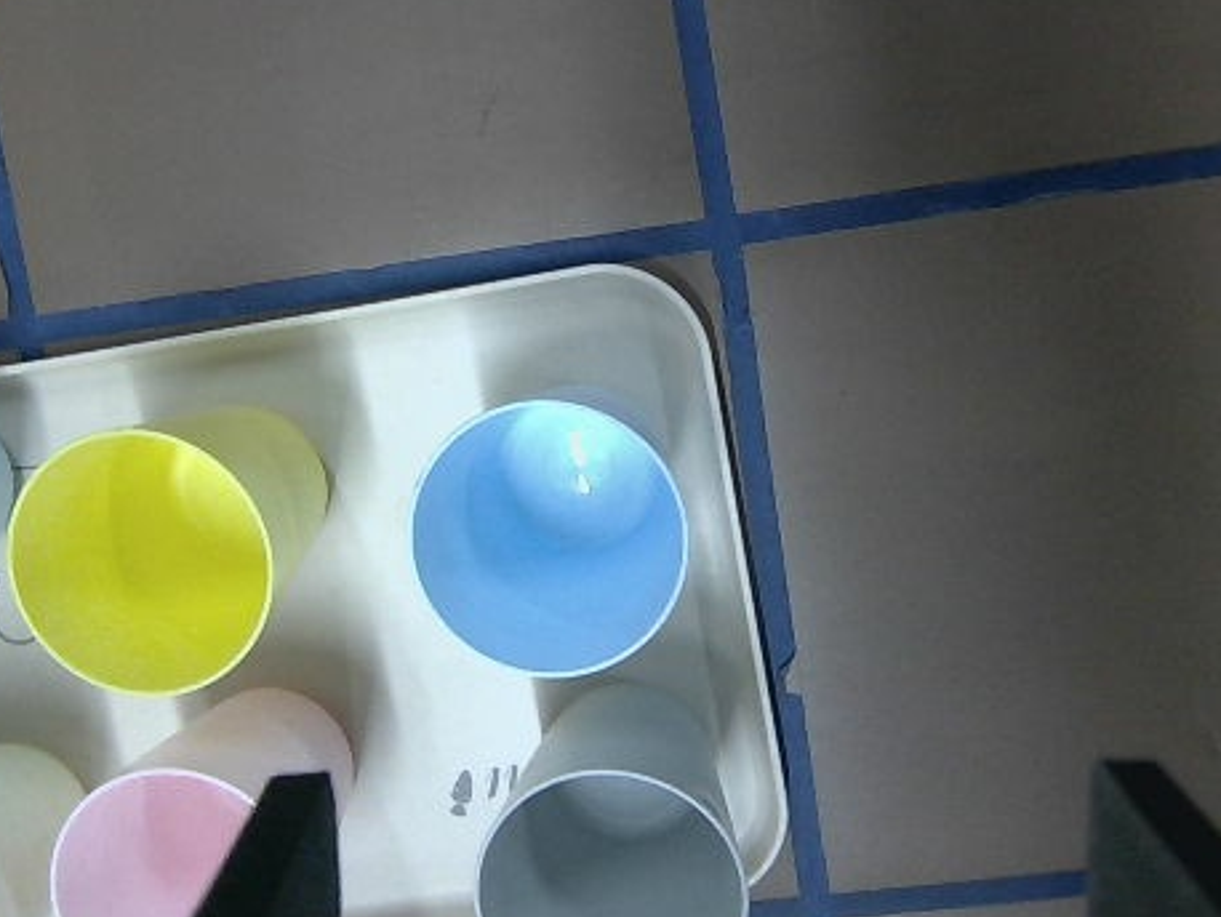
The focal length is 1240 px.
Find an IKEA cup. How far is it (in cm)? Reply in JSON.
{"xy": [155, 534], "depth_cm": 39.8}
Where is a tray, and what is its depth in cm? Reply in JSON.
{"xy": [379, 379], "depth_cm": 41.5}
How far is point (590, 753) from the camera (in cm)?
35.8
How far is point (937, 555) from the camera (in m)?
0.412
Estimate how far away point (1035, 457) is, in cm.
40.5
